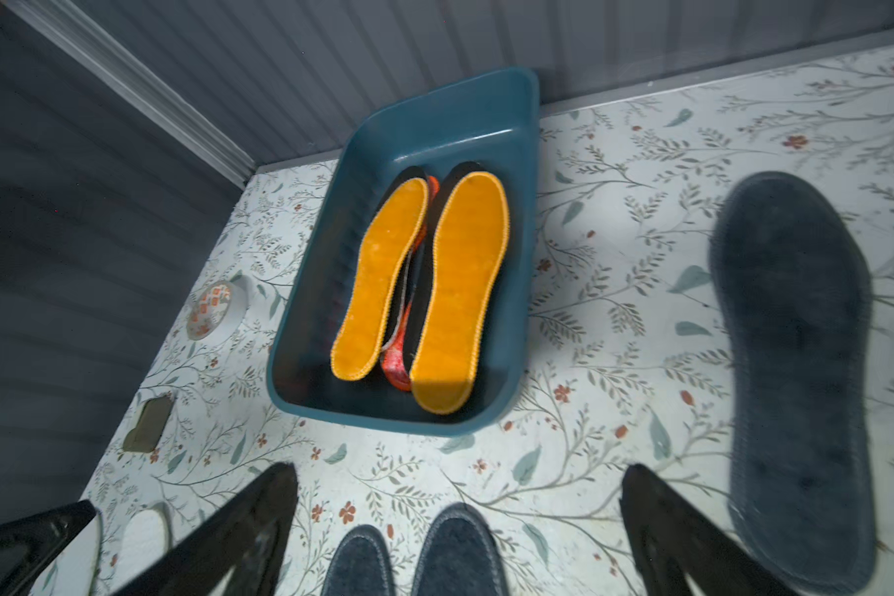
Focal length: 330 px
quick check: the insole at (388, 239) left or right of the tool tip
Answer: left
tcp to the insole at (388, 239) along the approach axis, how far
Report lengths in inches.
Answer: 11.6 inches
